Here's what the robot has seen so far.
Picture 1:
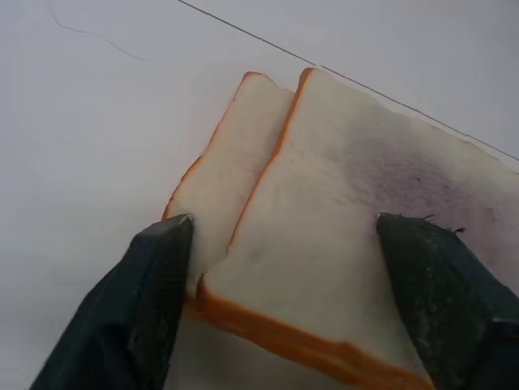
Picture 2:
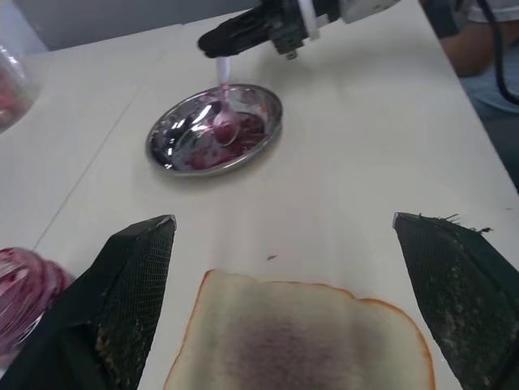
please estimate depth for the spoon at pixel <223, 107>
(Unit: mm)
360mm
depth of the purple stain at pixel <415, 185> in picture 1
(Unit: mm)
116mm
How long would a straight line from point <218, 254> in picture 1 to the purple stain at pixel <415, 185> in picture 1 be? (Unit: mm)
76mm
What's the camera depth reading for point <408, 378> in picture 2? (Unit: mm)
163mm
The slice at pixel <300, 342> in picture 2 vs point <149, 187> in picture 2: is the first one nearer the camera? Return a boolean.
True
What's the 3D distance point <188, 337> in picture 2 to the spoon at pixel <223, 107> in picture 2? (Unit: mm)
246mm
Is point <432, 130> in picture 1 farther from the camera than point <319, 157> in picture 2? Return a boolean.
False
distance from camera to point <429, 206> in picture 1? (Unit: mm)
113mm
